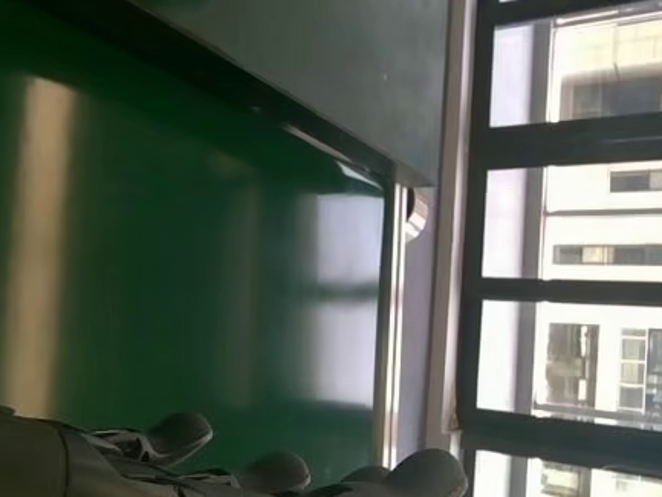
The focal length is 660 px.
(1) Does the surface at 45,328 fall at a range of less than 0.5 m from the camera?
Solution: Yes
(2) Depth estimate for the surface at 584,14, please. Give it in metres.
Solution: ~2.63 m
(3) Is the surface at 124,35 at a shallower depth than the surface at 564,369?
Solution: Yes
(4) dist the surface at 45,328 to the surface at 584,14? Give it in metres.
Solution: ~2.73 m
